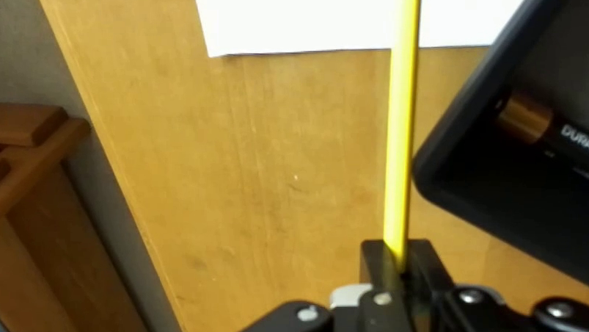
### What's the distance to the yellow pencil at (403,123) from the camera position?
14.5 cm from the camera.

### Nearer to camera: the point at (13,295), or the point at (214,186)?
Closer: the point at (214,186)

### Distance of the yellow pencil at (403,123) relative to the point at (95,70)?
Just about 14.7 cm.

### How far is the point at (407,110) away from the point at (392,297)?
5.0 cm

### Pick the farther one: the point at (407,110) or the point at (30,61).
It would be the point at (30,61).

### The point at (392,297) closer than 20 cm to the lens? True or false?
true

